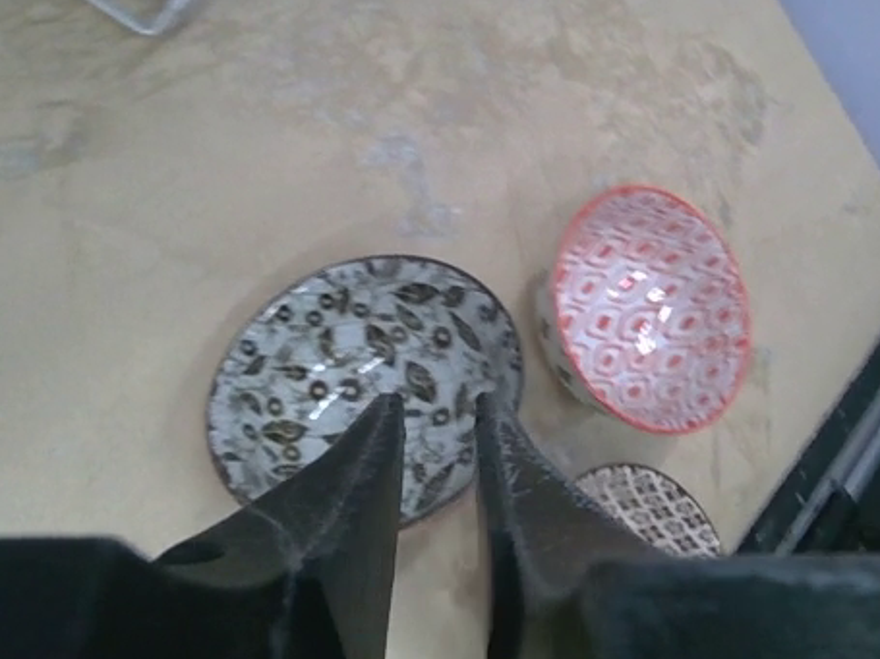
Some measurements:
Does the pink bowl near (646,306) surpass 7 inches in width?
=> Nope
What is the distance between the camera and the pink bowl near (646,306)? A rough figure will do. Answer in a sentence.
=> The distance from the camera to the pink bowl near (646,306) is 39 centimeters.
